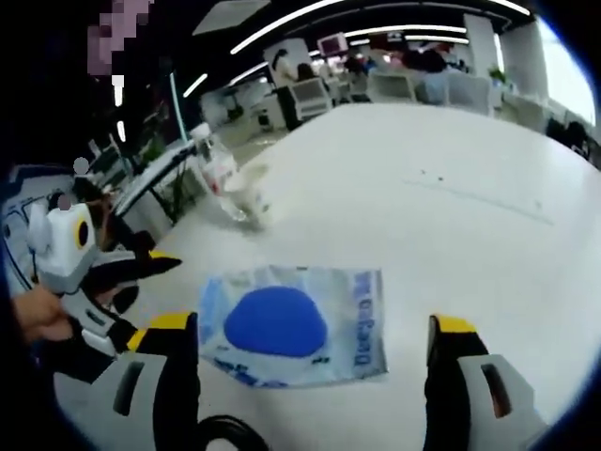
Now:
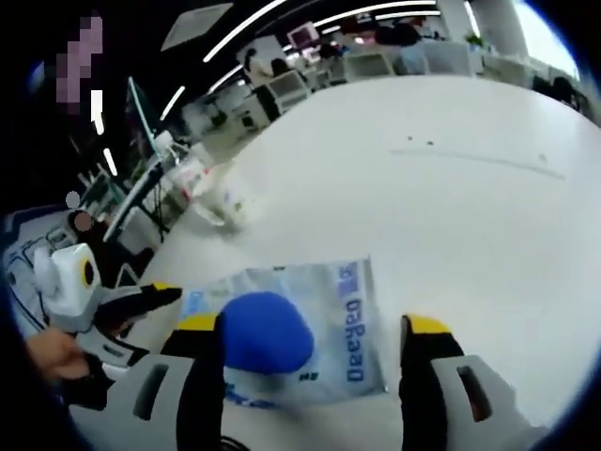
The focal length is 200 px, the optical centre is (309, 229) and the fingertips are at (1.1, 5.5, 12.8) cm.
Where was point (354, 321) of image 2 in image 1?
[365, 316]
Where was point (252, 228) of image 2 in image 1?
[273, 228]
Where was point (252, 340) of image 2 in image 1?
[268, 328]
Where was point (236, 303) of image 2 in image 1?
[255, 294]
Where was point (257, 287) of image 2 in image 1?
[280, 282]
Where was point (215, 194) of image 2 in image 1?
[247, 193]
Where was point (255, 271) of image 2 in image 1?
[279, 268]
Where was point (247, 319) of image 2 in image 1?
[265, 309]
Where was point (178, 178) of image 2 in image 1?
[210, 170]
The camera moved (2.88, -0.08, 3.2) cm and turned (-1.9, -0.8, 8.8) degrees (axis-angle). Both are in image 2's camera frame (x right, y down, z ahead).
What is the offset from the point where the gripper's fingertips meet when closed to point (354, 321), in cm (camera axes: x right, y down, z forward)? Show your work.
Same point in image 1: (365, 316)
Lens distortion: too large to triangulate
Estimated depth ≈ 11.8 cm
Right of the camera ≈ 2.9 cm
Down from the camera ≈ 6.0 cm
From the fingertips = (right, down, depth) − fingertips = (2.9, 6.0, 11.8) − (1.1, 5.5, 12.8) = (1.8, 0.5, -1.0) cm
Between the fingers? yes
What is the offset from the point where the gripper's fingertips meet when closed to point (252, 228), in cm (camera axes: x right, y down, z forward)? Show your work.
Same point in image 1: (273, 228)
Lens distortion: too large to triangulate
Estimated depth ≈ 26.2 cm
Right of the camera ≈ -7.8 cm
Down from the camera ≈ 0.0 cm
From the fingertips = (right, down, depth) − fingertips = (-7.8, 0.0, 26.2) − (1.1, 5.5, 12.8) = (-8.9, -5.5, 13.4) cm
Between the fingers? no
